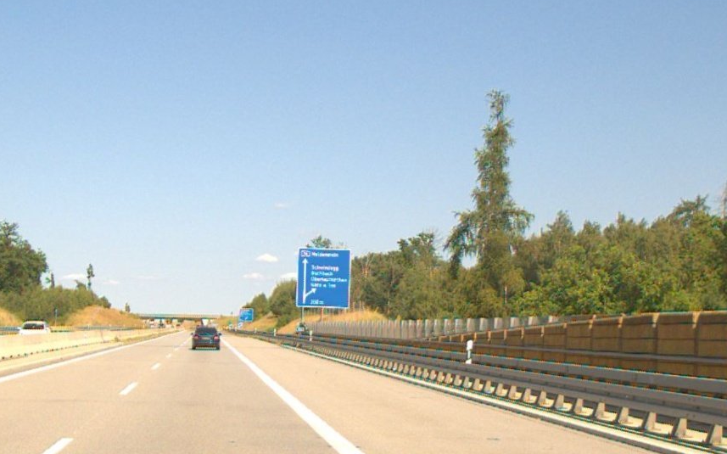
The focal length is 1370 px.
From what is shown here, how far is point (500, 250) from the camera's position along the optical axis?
6681 cm

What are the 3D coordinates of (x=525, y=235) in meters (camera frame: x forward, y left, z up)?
(64.62, -7.46, -0.42)

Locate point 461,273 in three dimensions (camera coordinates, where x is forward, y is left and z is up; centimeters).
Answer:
(6691, -469, -216)

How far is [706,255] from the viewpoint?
78.6 meters

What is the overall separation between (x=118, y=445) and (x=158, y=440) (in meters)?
0.92

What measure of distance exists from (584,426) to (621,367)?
5.05 meters

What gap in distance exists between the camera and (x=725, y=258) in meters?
76.8

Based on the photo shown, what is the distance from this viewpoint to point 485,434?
19.7 metres

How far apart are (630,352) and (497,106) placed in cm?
4256

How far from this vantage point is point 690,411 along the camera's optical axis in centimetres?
1849

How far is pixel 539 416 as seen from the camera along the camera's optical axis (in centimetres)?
2411

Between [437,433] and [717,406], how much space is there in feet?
13.0

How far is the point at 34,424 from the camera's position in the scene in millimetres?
19931

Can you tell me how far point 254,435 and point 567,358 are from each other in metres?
12.9

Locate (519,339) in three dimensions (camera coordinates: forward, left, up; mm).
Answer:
(34922, -3900, -2721)

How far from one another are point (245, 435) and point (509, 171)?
164 feet

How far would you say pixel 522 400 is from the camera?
2722 centimetres

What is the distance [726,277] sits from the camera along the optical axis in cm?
7565
